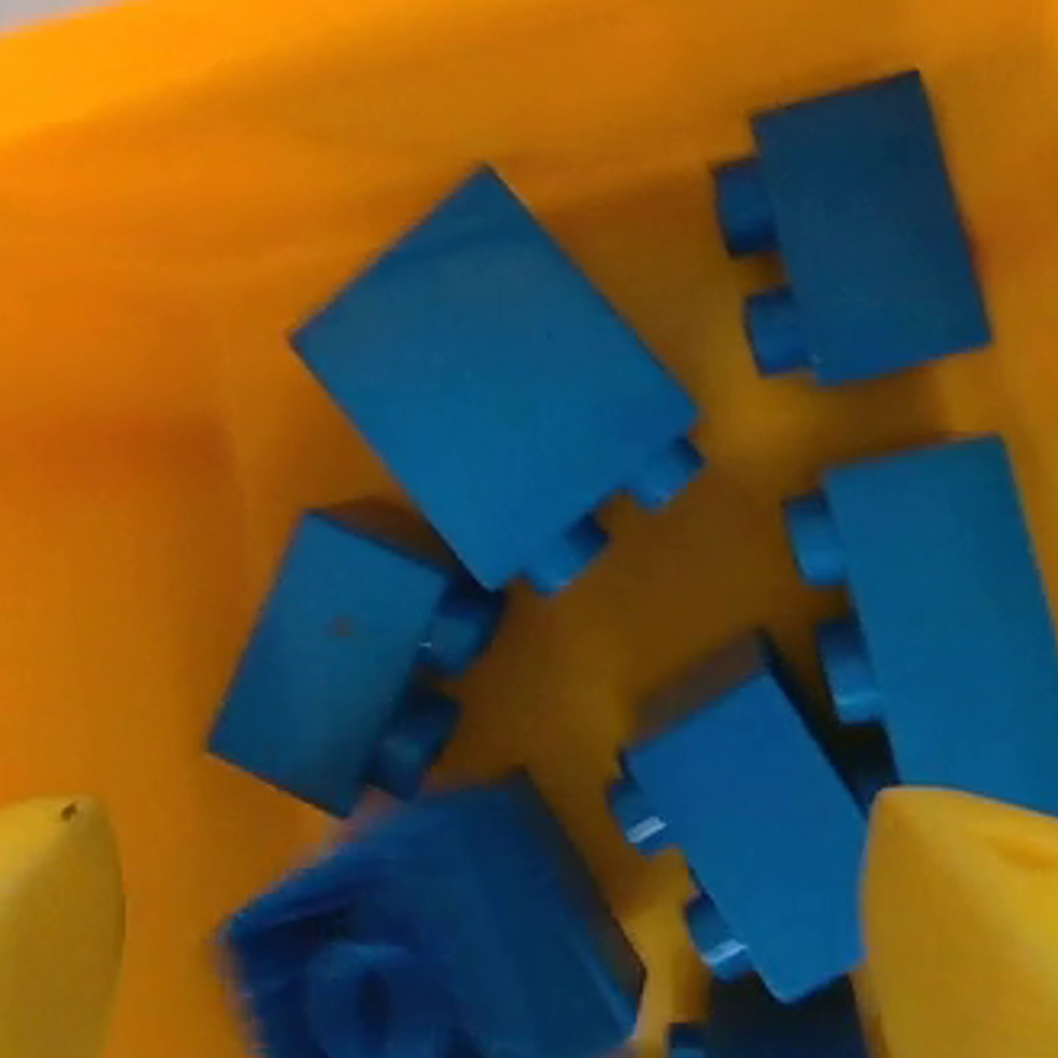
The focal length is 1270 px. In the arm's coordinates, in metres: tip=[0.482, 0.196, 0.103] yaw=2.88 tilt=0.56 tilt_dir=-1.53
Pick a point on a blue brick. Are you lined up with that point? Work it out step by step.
Blue brick: pixel (477, 361)
Going straight down, the gripper lands at: (596, 684)
Offset right in the picture ≈ -0.009 m
Offset up in the picture ≈ 0.041 m
Picture right, in the arm's axes = (cos(yaw), sin(yaw)) = (cos(2.88), sin(2.88)) = (-0.966, 0.259)
Picture up, in the arm's axes = (-sin(yaw), cos(yaw)) = (-0.259, -0.966)
Move = offset right × picture right + offset up × picture up = -0.009 × (-0.966, 0.259) + 0.041 × (-0.259, -0.966) = (-0.002, -0.042) m
Goal = tip + move = (0.482, 0.196) + (-0.002, -0.042) = (0.480, 0.154) m
Distance to move = √((-0.002)² + (-0.042)²) = 0.042 m
Lined up (within 0.02 m)? 0.042 ≥ 0.02, so no
